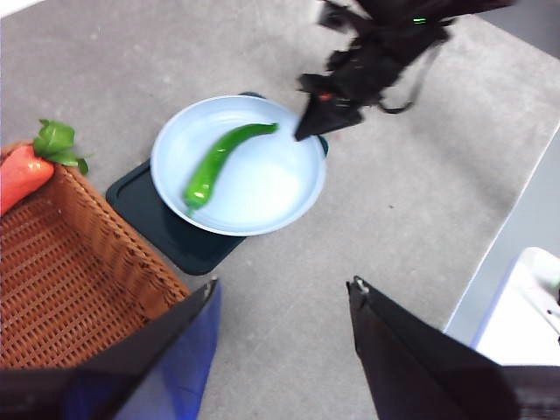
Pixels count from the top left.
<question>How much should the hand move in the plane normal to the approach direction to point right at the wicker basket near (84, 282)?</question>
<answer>Left by 206 mm / down by 139 mm</answer>
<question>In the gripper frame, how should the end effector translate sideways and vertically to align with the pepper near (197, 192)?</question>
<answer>Left by 103 mm / down by 69 mm</answer>
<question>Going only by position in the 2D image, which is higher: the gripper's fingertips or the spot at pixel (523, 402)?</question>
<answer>The gripper's fingertips</answer>
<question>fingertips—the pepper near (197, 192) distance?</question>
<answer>343 mm</answer>
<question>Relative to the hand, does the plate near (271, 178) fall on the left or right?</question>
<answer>Left</answer>
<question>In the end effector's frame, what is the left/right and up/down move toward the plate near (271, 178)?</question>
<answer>Left by 19 mm / down by 70 mm</answer>
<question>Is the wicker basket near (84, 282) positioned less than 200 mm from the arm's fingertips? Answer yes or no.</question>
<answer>No</answer>
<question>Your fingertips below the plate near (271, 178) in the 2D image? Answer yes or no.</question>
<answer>Yes</answer>
